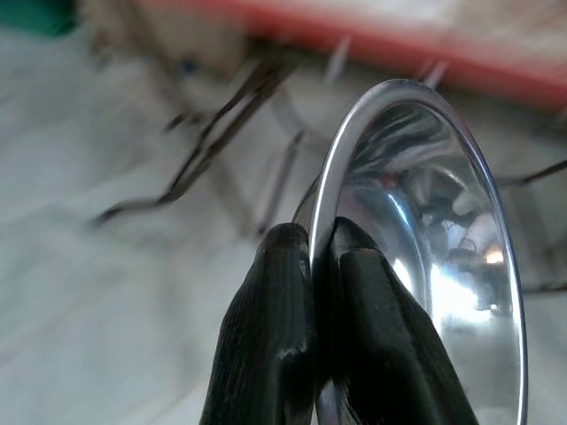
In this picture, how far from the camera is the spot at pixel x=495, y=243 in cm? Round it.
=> Approx. 19cm
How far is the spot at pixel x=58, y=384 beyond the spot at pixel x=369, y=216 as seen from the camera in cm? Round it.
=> Approx. 60cm
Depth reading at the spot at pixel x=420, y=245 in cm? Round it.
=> Approx. 19cm
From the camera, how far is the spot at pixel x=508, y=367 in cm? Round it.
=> Approx. 18cm
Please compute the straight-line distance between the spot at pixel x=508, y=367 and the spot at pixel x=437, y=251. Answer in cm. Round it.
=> Approx. 6cm
